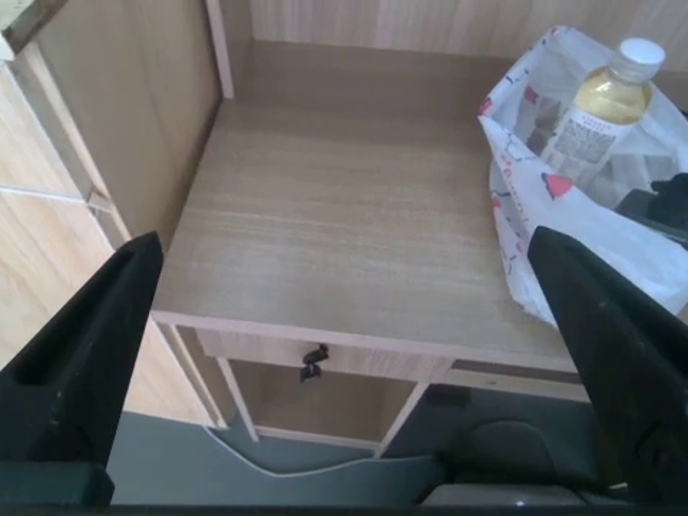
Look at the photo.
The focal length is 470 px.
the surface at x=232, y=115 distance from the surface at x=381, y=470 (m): 0.782
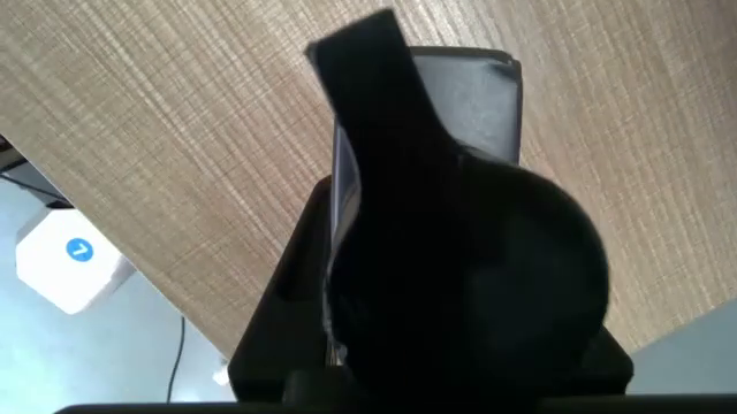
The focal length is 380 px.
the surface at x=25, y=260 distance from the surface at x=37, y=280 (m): 0.046
